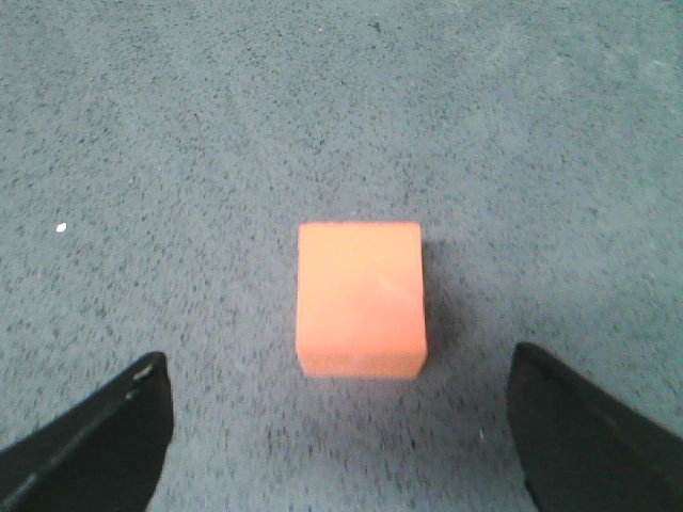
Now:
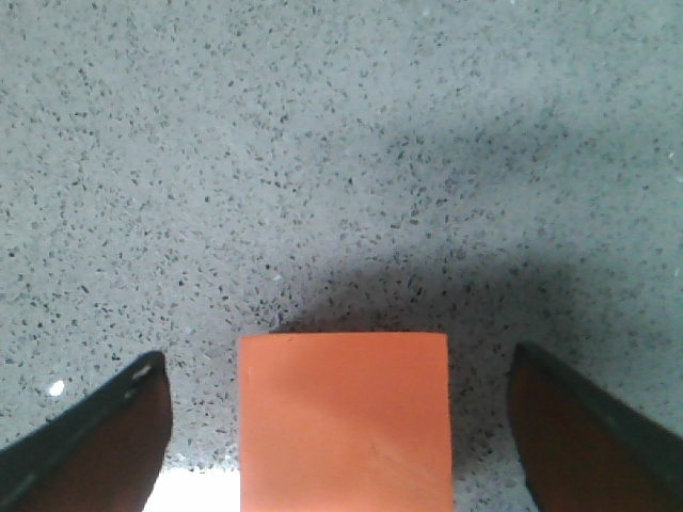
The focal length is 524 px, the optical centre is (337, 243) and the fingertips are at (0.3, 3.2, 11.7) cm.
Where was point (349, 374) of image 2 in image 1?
[362, 244]
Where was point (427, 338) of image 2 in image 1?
[408, 225]
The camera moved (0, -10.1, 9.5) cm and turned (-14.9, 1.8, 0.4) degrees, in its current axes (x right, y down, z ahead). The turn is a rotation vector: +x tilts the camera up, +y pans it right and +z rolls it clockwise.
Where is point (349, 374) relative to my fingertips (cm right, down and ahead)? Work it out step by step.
In image 1: (362, 244)
Lens distortion: small
Corrected for the turn = (362, 244) rotated by (14.9, -1.8, -0.4) degrees = (346, 105)
Parallax in y = 105 - 374 = -269 px
Pixels from centre = 105 - 243 = -138 px
Depth = (focal length * move down - pixels from centre * move ahead) / parallax = (524 * (-10.1) - (-138) * 9.5) / (-269) = (-5292.4 - (-1311)) / (-269) = -3981.4 / (-269) = 14.8 cm
Right of the camera = (x - centre x) * depth / focal length = (349 - 337) * 14.8 / 524 = 0.3 cm
Down from the camera = (y - centre y) * depth / focal length = (374 - 243) * 14.8 / 524 = 3.7 cm
From the fingertips = (right, down, depth) - fingertips = (0.3, 3.7, 14.8) - (0.3, 3.2, 11.7) = (0.0, 0.5, 3.1) cm
Between the fingers? no
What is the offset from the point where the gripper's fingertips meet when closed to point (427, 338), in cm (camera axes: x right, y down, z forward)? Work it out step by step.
In image 1: (408, 225)
Lens distortion: small
Corrected for the turn = (408, 225) rotated by (14.9, -1.8, -0.4) degrees = (393, 84)
Parallax in y = 84 - 338 = -254 px
Pixels from centre = 84 - 243 = -159 px
Depth = (focal length * move down - pixels from centre * move ahead) / parallax = (524 * (-10.1) - (-159) * 9.5) / (-254) = (-5292.4 - (-1510.5)) / (-254) = -3781.9 / (-254) = 14.9 cm
Right of the camera = (x - centre x) * depth / focal length = (427 - 337) * 14.9 / 524 = 2.6 cm
Down from the camera = (y - centre y) * depth / focal length = (338 - 243) * 14.9 / 524 = 2.7 cm
From the fingertips = (right, down, depth) - fingertips = (2.6, 2.7, 14.9) - (0.3, 3.2, 11.7) = (2.3, -0.5, 3.2) cm
Between the fingers? no
